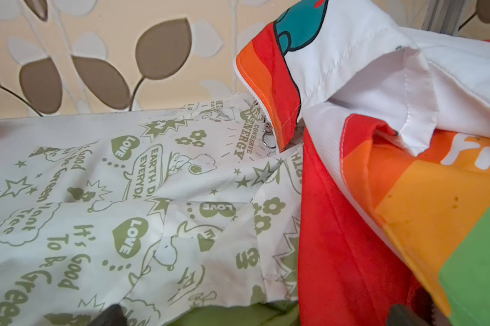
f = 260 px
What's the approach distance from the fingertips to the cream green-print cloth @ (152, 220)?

Around 108 millimetres

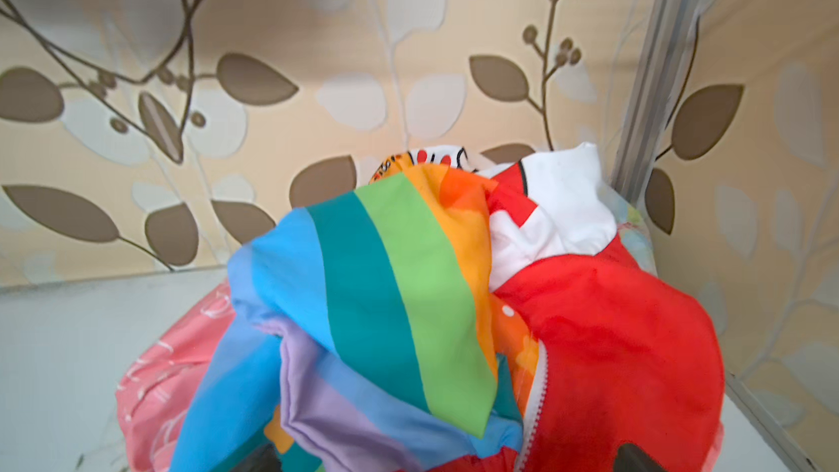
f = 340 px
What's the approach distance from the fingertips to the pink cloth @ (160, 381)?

Around 107 millimetres

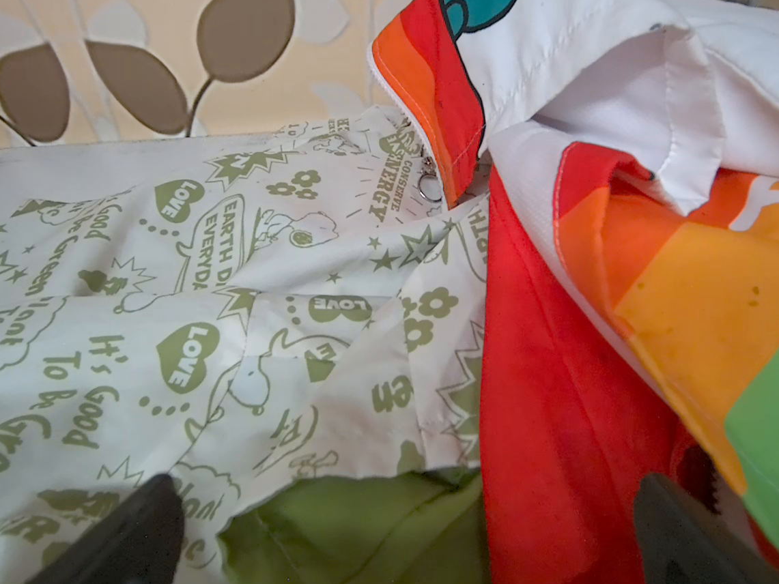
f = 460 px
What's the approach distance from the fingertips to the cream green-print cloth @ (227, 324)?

Around 109 millimetres

